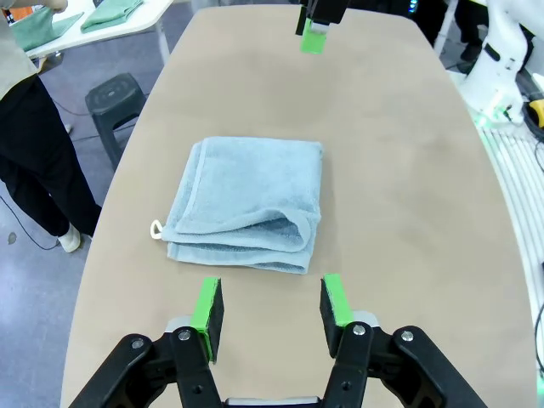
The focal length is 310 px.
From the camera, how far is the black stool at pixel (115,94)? approx. 1245 millimetres
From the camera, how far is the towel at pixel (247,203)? approx. 383 millimetres
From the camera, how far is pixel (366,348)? approx. 88 millimetres
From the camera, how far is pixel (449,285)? approx. 324 millimetres
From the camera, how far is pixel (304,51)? approx. 286 millimetres
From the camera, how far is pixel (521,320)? approx. 290 millimetres
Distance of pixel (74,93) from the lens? approx. 2014 millimetres
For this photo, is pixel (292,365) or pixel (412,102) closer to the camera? pixel (292,365)
